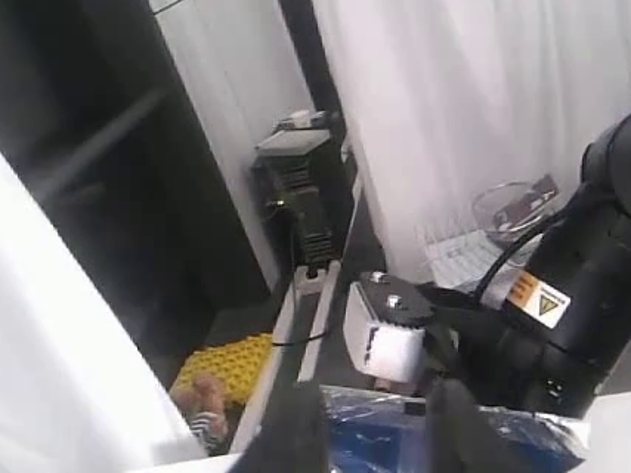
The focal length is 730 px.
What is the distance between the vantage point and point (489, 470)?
9.0 cm

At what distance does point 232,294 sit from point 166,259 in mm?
301

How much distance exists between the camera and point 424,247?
2.43 meters

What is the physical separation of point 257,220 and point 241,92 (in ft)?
1.77

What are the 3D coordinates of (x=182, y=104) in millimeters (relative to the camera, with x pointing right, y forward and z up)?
(-462, 2587, 462)

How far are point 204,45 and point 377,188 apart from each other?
898 millimetres

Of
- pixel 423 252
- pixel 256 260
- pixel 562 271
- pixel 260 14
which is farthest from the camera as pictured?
pixel 260 14

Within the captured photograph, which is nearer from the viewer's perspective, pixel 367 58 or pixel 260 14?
pixel 367 58

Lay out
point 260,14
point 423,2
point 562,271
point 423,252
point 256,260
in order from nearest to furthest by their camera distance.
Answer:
point 562,271 → point 423,2 → point 423,252 → point 256,260 → point 260,14

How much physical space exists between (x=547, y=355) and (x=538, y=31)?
6.033ft

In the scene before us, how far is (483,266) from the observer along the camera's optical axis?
2.15 meters

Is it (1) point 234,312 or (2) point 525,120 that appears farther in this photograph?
(1) point 234,312

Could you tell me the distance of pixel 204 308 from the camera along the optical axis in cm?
310.3

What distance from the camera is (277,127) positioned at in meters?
3.18

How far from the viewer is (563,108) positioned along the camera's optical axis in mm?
2102

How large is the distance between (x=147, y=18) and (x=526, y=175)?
1.33m

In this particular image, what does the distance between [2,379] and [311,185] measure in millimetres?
2157

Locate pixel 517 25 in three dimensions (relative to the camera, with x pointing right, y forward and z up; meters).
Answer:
(0.574, 2.036, 0.597)

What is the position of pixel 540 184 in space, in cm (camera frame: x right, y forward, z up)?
(70.5, 224.3, 16.5)

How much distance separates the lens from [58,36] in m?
2.44

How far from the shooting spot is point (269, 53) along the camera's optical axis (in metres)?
3.33

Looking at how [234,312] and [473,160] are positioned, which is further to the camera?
[234,312]

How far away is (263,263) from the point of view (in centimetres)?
290.0
